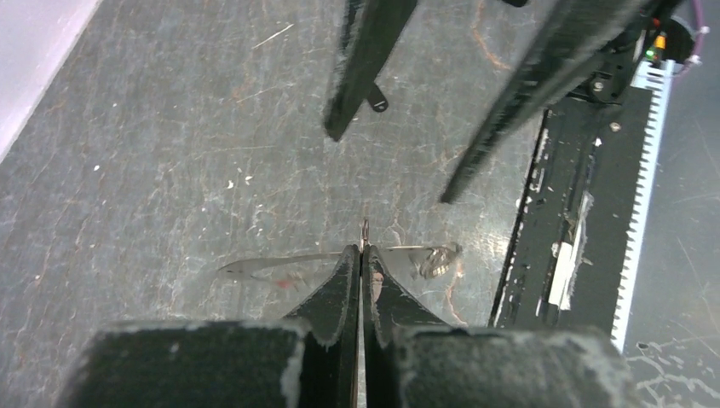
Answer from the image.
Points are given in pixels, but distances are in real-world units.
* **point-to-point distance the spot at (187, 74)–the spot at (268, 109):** 145 millimetres
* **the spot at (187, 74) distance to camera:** 537 millimetres
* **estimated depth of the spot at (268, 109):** 502 millimetres
